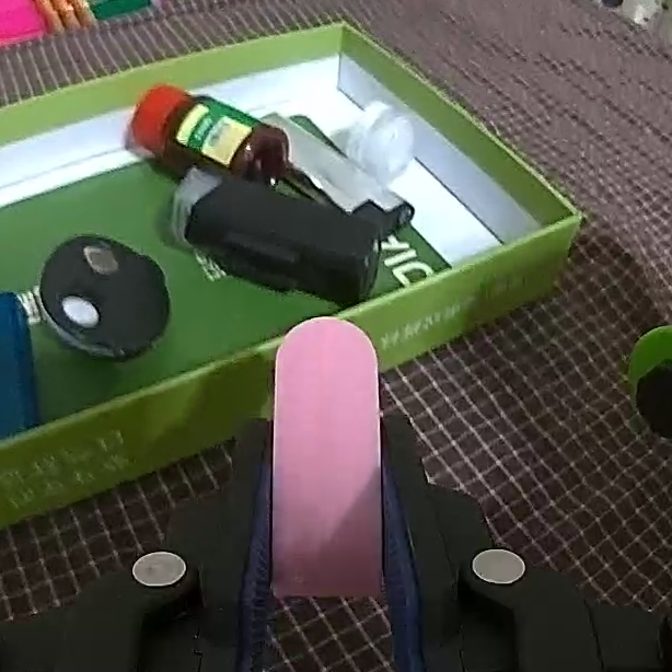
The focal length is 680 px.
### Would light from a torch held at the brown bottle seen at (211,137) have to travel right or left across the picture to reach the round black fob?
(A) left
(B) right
(A) left

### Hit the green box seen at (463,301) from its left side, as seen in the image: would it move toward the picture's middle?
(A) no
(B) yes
(A) no

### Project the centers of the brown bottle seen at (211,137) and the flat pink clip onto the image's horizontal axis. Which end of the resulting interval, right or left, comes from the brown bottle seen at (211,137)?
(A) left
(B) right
(A) left

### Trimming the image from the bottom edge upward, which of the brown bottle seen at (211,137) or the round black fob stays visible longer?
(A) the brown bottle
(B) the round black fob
(A) the brown bottle

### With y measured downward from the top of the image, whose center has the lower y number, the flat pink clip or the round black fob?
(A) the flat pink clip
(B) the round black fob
(B) the round black fob

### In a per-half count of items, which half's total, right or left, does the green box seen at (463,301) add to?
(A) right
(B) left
(A) right

